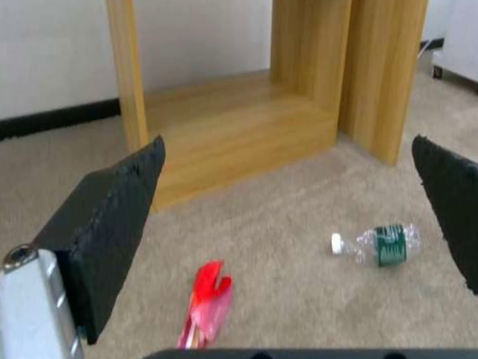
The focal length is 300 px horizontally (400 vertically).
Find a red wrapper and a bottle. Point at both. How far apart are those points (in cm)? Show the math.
Red wrapper: pixel (208, 304), depth: about 50.9 cm
Bottle: pixel (381, 243), depth: about 58.5 cm
Offset across the image: about 32.5 cm
Depth offset = 58.5 - 50.9 = 7.6 cm
Total distance = sqrt(offset across the image^2 + depth offset^2) = sqrt(32.5^2 + 7.6^2) = 33.4 cm
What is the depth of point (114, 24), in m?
0.707
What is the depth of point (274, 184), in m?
0.815
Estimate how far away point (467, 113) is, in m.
1.203
